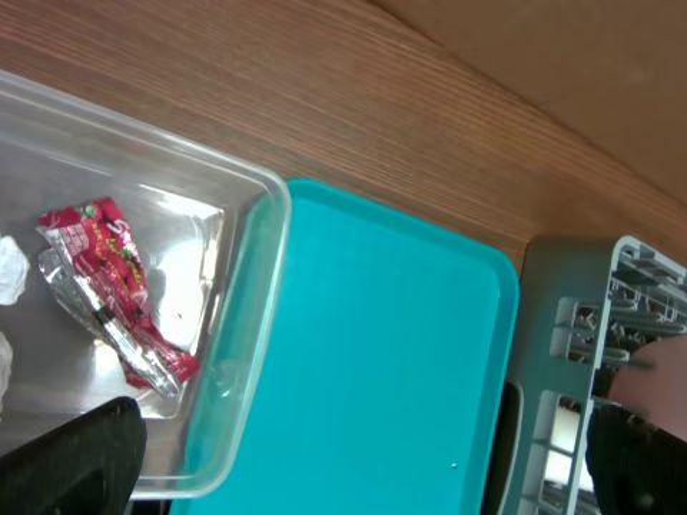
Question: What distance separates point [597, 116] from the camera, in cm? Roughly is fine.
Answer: 52 cm

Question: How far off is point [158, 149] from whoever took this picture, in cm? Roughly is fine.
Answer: 26 cm

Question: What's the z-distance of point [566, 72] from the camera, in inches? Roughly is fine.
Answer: 18 in

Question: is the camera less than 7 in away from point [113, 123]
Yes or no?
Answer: no

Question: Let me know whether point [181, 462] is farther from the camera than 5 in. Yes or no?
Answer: yes

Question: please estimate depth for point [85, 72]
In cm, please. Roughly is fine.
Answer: 33 cm

